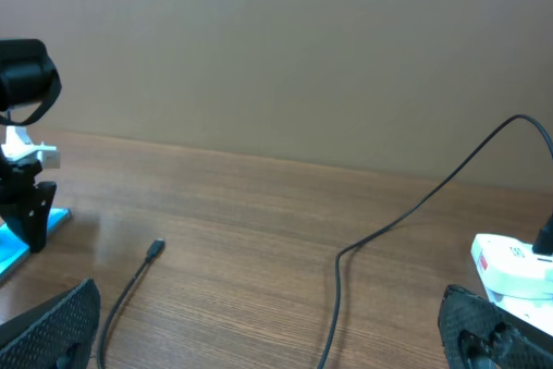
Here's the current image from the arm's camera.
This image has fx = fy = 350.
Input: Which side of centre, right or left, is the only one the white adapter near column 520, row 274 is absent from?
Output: left
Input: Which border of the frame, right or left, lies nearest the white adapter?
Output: right
